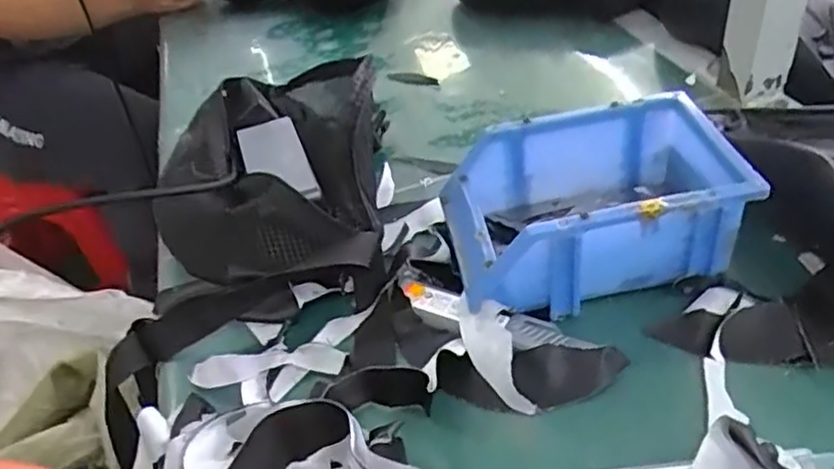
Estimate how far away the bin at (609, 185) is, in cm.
44.3
